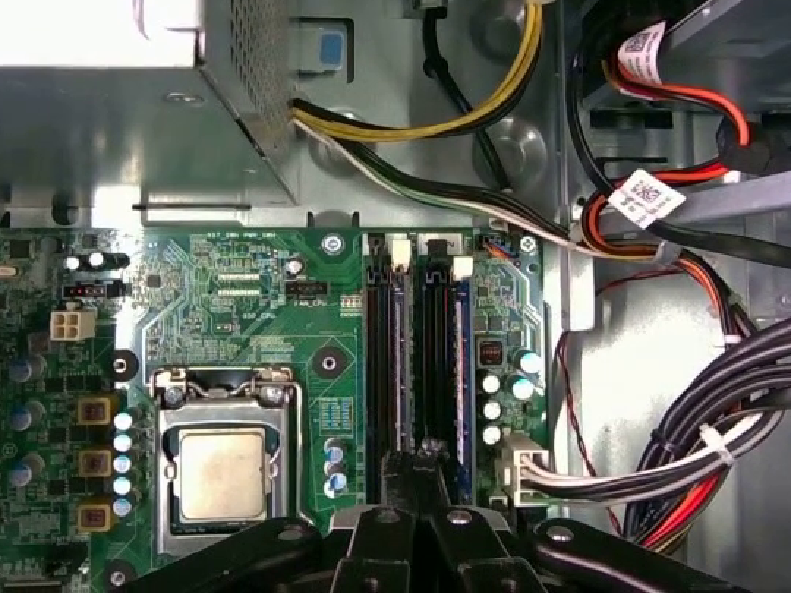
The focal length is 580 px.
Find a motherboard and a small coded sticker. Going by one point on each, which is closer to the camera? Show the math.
Motherboard: pixel (132, 396), depth: about 20.7 cm
Small coded sticker: pixel (643, 198), depth: about 14.5 cm
Comparison: 14.5 < 20.7
Closer: small coded sticker
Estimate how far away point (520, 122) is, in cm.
23.1
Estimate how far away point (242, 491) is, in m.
0.203
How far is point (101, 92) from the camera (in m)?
0.083
